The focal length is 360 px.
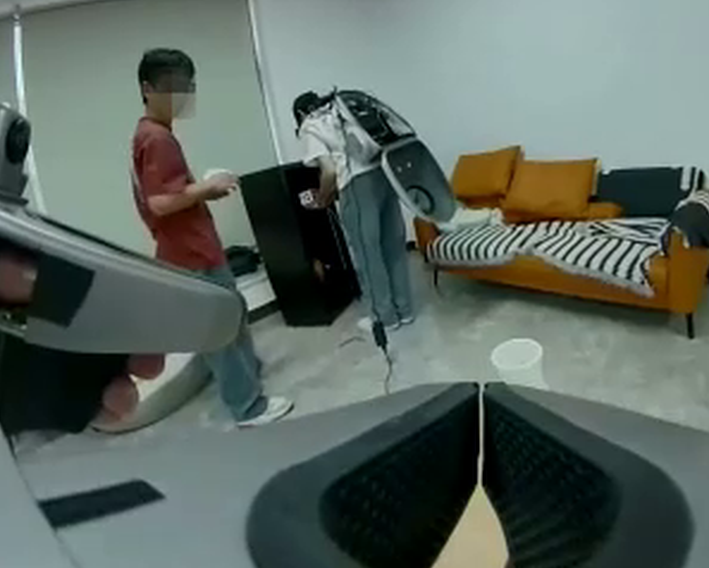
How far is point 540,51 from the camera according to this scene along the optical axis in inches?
65.13

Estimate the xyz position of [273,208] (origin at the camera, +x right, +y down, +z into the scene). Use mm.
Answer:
(-510, -447, 2287)

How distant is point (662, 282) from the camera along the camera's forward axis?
107.4cm

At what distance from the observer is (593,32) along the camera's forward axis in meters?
1.336

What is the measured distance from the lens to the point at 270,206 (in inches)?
89.98

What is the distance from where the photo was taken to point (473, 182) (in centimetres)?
225.9

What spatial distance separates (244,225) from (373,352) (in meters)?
1.585

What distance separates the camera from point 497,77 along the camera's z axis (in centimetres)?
199.5

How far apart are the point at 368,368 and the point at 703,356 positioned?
1542 mm

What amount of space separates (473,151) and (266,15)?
1.974 meters

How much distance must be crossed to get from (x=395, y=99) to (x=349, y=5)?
0.941 meters

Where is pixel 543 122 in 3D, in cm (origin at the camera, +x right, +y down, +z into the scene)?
(112.8, -99.3, 186.2)

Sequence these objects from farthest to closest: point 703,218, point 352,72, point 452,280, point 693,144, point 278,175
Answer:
point 352,72
point 452,280
point 278,175
point 693,144
point 703,218

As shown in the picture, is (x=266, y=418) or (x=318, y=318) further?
(x=318, y=318)

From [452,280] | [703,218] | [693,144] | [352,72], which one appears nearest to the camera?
[703,218]

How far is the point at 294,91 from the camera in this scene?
273.2 cm

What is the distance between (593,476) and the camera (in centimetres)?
6.6

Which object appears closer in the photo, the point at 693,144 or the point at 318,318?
the point at 693,144

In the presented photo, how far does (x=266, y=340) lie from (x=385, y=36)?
8.598 feet

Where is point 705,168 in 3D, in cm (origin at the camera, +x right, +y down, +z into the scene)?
(170.5, -51.9, 115.5)

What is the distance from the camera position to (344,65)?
2.821 meters

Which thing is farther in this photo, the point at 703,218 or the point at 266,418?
the point at 266,418

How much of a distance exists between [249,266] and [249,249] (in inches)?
5.44
